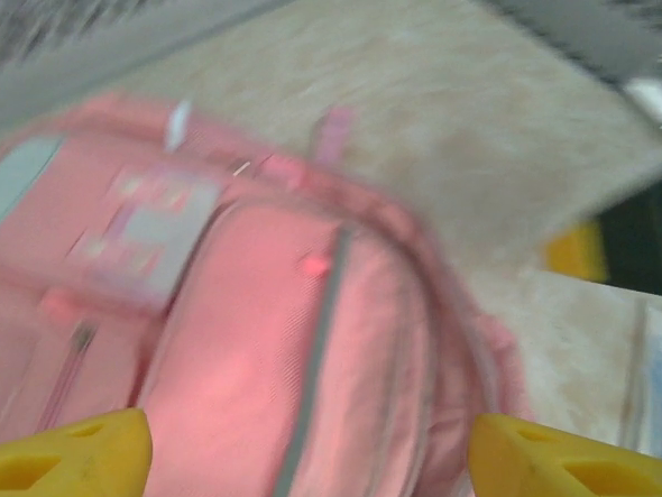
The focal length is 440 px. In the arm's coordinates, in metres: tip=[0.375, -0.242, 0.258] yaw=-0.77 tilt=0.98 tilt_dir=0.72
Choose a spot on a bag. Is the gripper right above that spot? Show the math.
Bag: pixel (214, 283)
Where the gripper would land: (273, 489)
Offset right in the image ~ -0.045 m
Offset up in the image ~ 0.125 m
Image right, in the arm's axes = (cos(yaw), sin(yaw)) = (cos(-0.77), sin(-0.77)) = (0.718, -0.696)
Image up, in the arm's axes = (-sin(yaw), cos(yaw)) = (0.696, 0.718)
Move = offset right * image right + offset up * image up = -0.045 * (0.718, -0.696) + 0.125 * (0.696, 0.718) = (0.055, 0.121) m
Target = tip + move = (0.375, -0.242) + (0.055, 0.121) = (0.430, -0.121) m
Distance to move = sqrt(0.055**2 + 0.121**2) = 0.133 m
Lined up (within 0.02 m)? 0.133 >= 0.02, so no
